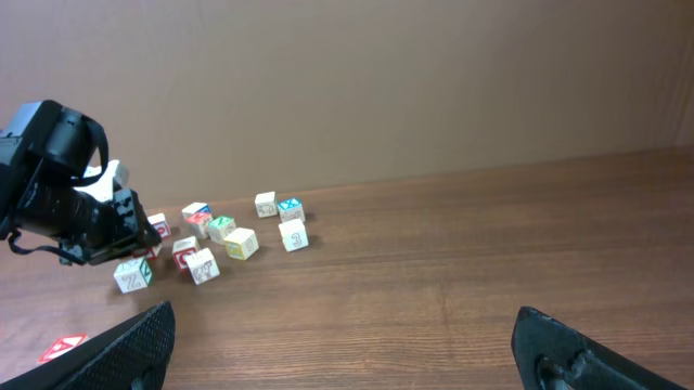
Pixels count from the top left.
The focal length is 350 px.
(1) By how much, and which way, is the baseball cube at pixel (242, 239) off to the side of the gripper?
Solution: 135 millimeters to the left
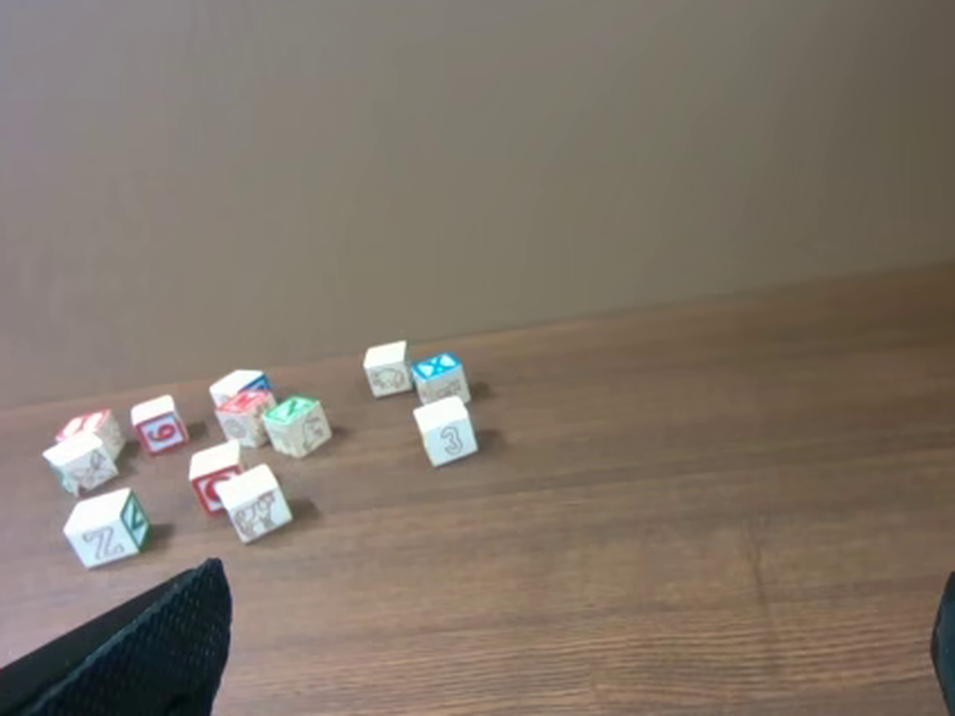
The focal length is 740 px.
(2) By how much, and which way, is the baseball cube at pixel (104, 529) off to the side of the gripper?
Solution: 280 millimeters to the left
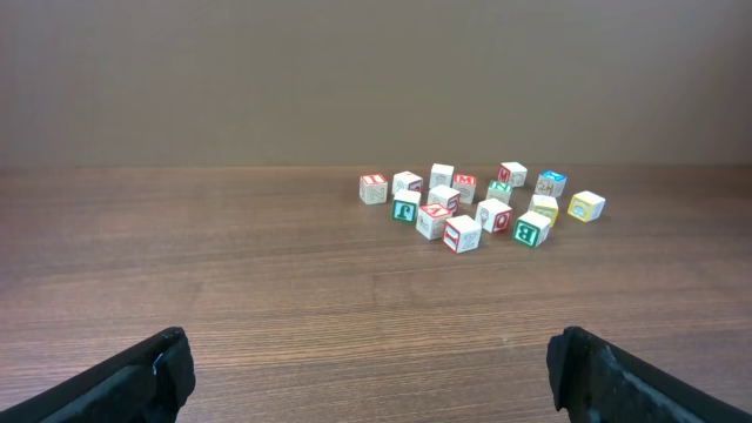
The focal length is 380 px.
(3) By how much, and which way, is the outlined-A cube at pixel (461, 228) off to the side of the gripper?
Solution: 93 millimeters to the right
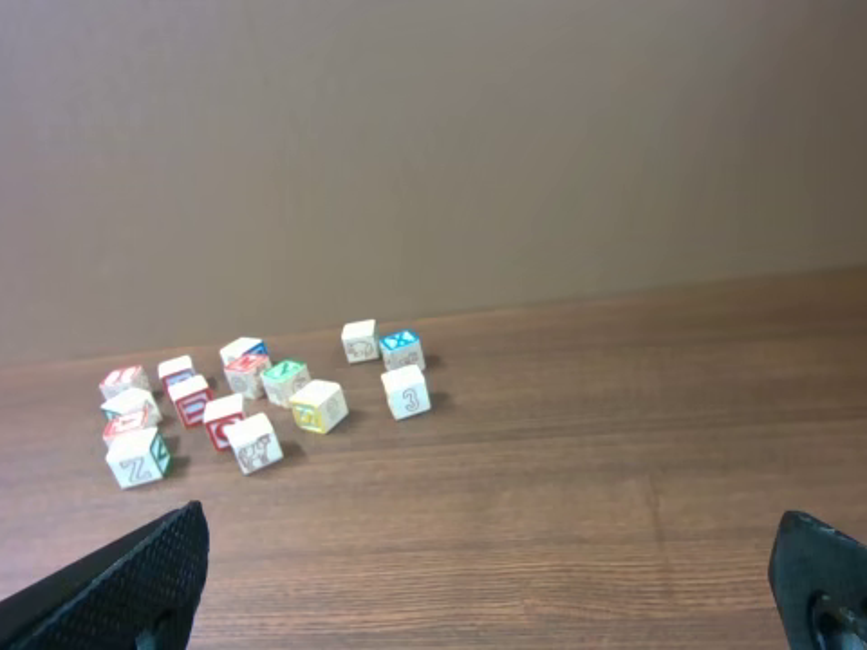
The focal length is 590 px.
(4) By how much, and which way, is the baseball cube at pixel (316, 403) off to the side of the gripper?
Solution: 137 millimeters to the left
